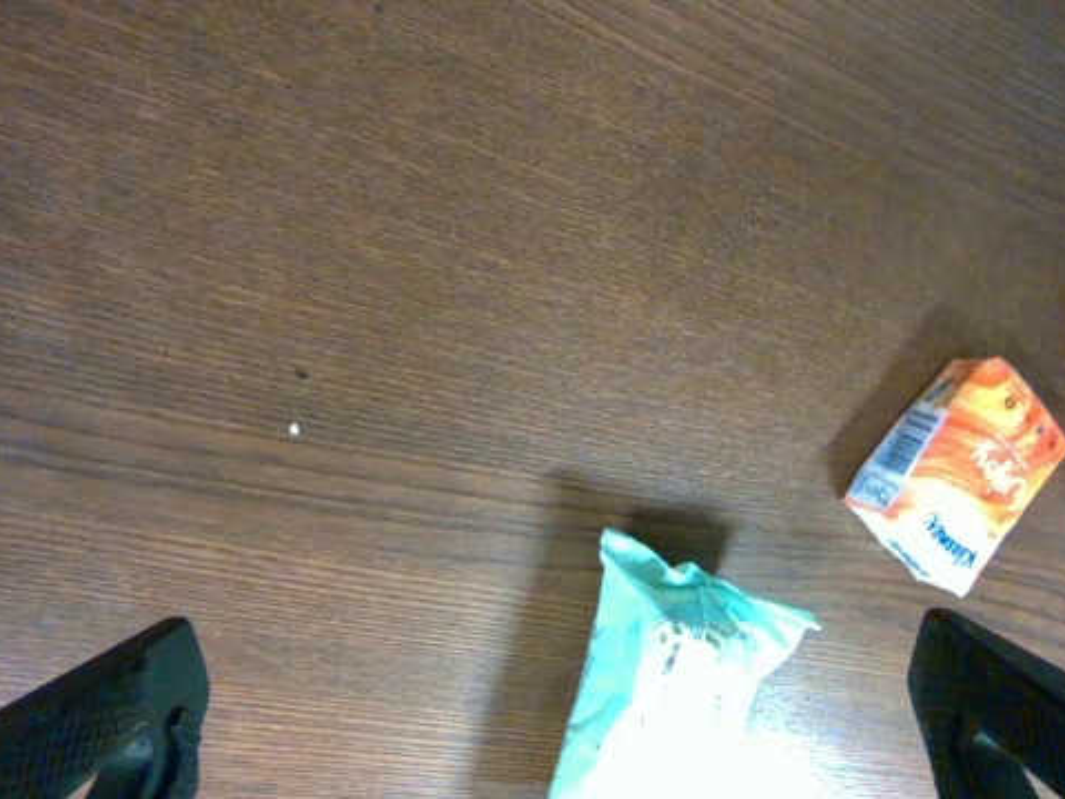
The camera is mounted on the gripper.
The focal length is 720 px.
So how far away from us is the packet at (948, 480) in this picture? Answer: Somewhere near 25.6 centimetres.
How wide must the gripper open to fit around the packet at (948, 480)? Answer: Best guess: 5.6 centimetres.
The packet at (948, 480) length? Answer: About 8.0 centimetres, I think.
